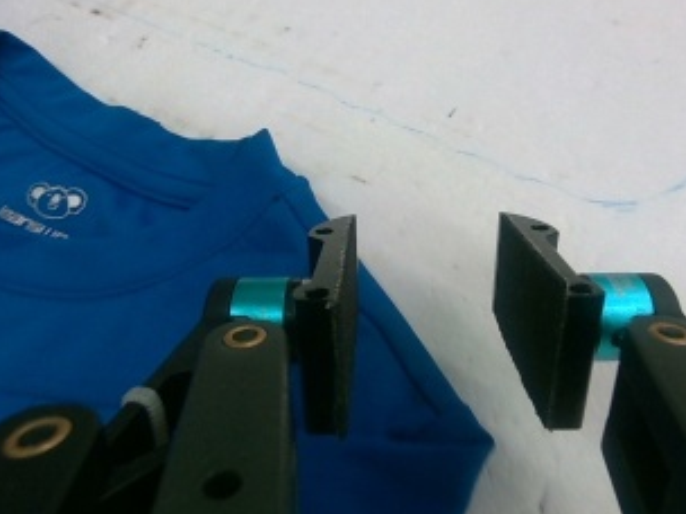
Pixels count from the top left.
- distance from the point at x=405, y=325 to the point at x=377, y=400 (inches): 0.8
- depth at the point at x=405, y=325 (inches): 4.7
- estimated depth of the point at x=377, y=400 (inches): 4.2
